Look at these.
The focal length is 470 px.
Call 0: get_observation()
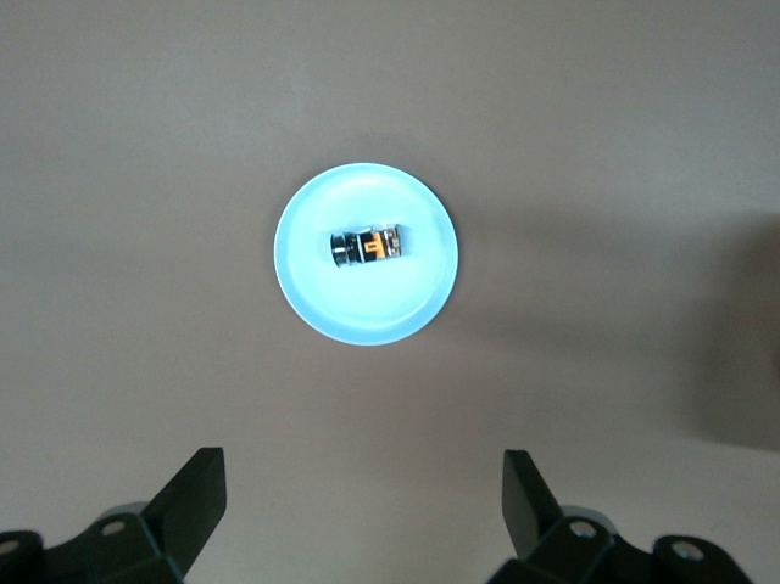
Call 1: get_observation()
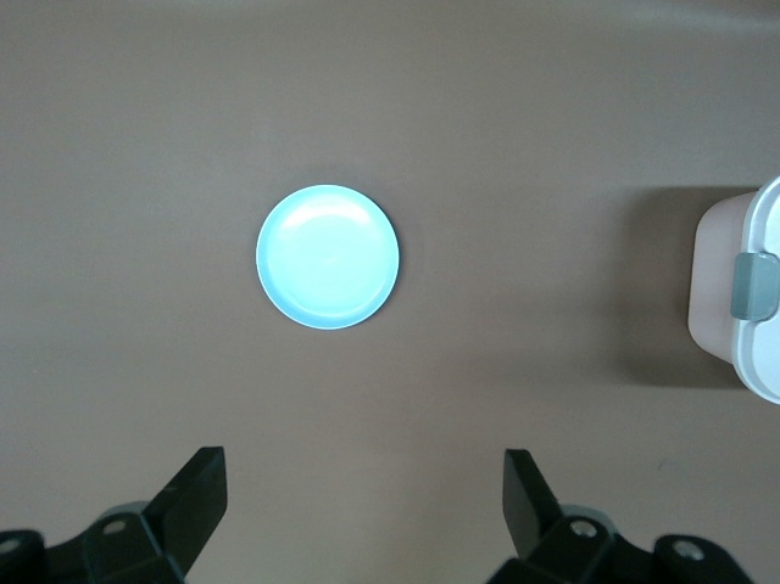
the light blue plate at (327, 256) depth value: 24.4 inches
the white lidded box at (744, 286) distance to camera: 17.7 inches
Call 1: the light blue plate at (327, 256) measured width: 7.4 inches
